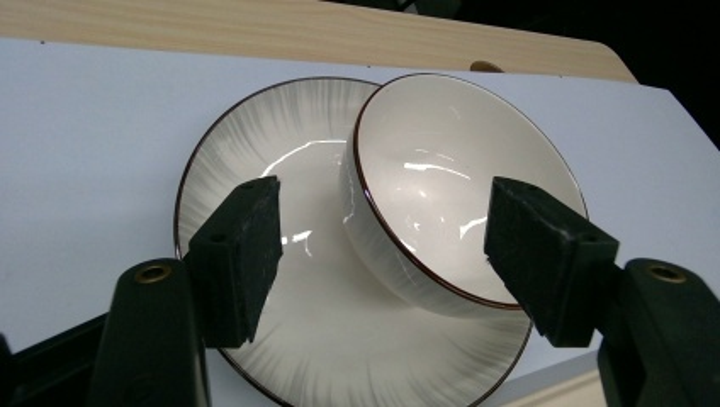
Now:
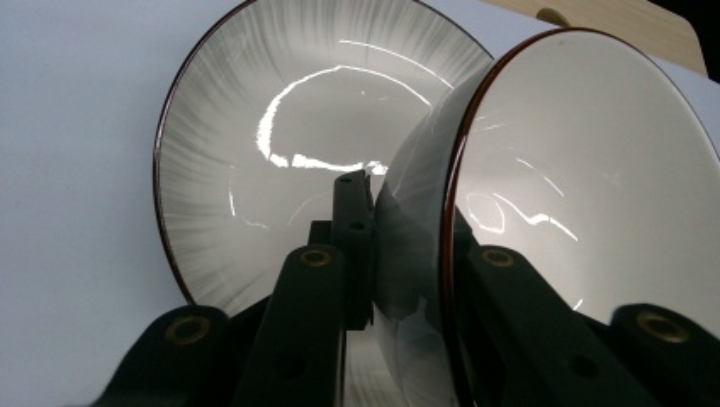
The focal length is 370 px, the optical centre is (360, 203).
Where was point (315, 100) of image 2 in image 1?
[295, 173]
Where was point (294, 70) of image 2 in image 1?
[273, 152]
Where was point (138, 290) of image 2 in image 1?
hidden
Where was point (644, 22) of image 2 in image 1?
[566, 53]
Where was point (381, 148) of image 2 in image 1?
hidden
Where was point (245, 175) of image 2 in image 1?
hidden
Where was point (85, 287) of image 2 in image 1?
hidden
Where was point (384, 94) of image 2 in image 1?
hidden
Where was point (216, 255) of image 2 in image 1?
hidden
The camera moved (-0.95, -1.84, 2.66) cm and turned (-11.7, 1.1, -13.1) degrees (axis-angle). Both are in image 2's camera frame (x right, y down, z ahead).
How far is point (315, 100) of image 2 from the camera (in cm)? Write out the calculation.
Same point in image 1: (295, 173)
Lens distortion: small
Without the rotation = (295, 173) rotated by (11.7, -1.1, 13.1) degrees = (303, 79)
Shift in y = 79 - 100 = -21 px
Pixels from centre = 79 - 203 = -124 px
Depth = (focal length * move down - pixels from centre * move ahead) / shift = (370 * (-1.84) - (-124) * 2.66) / (-21) = (-680.8 - (-329.84)) / (-21) = -350.96 / (-21) = 16.7 cm
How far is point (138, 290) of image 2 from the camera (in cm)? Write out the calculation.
Same point in image 1: hidden, so can't triangulate
Estimated depth: about 13.3 cm
